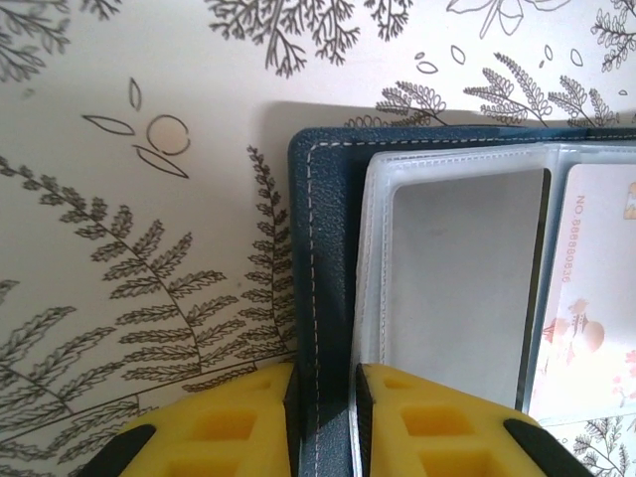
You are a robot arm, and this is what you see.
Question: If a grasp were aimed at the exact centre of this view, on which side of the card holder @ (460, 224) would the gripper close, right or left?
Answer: Left

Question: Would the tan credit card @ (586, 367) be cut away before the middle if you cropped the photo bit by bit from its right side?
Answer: Yes

